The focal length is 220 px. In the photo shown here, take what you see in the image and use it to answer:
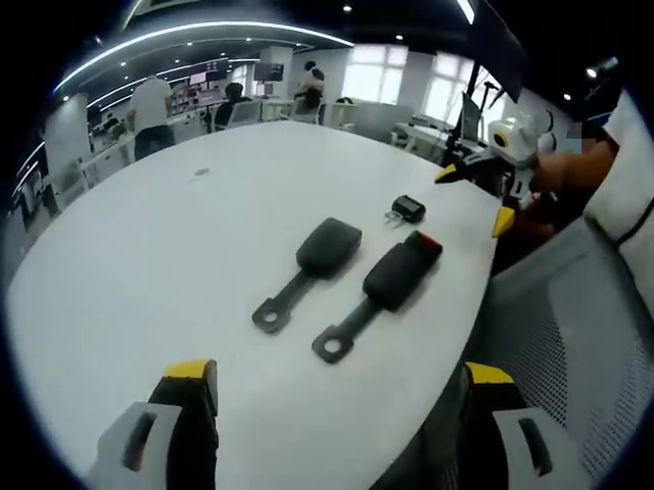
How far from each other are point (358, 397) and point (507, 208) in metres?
0.298

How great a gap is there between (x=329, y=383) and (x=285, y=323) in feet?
0.219

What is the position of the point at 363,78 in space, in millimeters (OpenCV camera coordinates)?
(481, -3175, 2774)

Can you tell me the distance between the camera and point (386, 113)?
2.620 metres

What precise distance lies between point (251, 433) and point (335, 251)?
0.632 ft

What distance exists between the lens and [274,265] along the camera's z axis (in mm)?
237

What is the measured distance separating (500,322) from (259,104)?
258.4 centimetres

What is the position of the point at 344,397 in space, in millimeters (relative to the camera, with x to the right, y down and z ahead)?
(7, 109, 147)

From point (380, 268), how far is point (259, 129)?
833 mm

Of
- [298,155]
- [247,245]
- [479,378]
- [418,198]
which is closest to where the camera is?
[479,378]

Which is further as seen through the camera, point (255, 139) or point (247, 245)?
point (255, 139)

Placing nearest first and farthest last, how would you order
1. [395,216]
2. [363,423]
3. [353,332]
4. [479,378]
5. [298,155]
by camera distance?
[479,378] < [363,423] < [353,332] < [395,216] < [298,155]

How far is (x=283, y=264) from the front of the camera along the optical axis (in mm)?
240

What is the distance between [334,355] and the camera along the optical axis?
0.172 metres

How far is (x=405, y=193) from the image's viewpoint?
0.432 meters

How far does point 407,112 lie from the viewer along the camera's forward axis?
267.9 cm

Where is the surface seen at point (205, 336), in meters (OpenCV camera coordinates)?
(-0.114, 0.067, 0.158)

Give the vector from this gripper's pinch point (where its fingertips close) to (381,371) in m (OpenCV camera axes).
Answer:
(0.036, 0.038, 0.053)

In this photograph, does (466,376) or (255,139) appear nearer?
(466,376)

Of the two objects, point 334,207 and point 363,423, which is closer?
point 363,423

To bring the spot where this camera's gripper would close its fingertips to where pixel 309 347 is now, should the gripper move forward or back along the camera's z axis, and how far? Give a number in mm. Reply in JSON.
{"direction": "forward", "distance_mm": 59}

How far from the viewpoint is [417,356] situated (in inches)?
7.15

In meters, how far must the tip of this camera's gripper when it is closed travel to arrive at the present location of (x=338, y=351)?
0.063

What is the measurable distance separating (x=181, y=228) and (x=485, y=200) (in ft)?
2.506

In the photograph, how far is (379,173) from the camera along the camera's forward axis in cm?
49.6

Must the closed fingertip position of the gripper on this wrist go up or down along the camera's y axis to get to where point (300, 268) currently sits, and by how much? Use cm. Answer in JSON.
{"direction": "up", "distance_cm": 4.9}

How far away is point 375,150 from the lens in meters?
0.654
